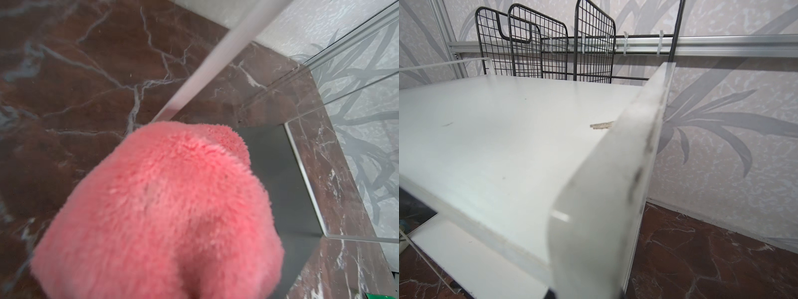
- How far away from the viewer does the surface at [726, 225] sit? No need to be exact. Tell me briefly.
- Close to 475 millimeters.
- What is the distance between the camera and the surface at [673, 212]? No need to be exact. Tell me briefly.
- Approximately 492 millimeters.
- What distance separates the surface at [691, 155] from the camera? No need to be exact. Tell me briefly.
- Maybe 455 millimeters.
- Report the point-to-point distance between the surface at [673, 212] and the surface at [657, 194]. No need to be exact. Tell me briefly.
- Looks like 66 millimeters.
- Please determine how far apart the surface at [691, 155] and the surface at [586, 145] are. No need to be exact. Tell me briefly.
- About 452 millimeters.
- What's the range from the camera to the surface at [657, 194]? No need to be exact. Tell me briefly.
- Estimated at 540 millimeters.
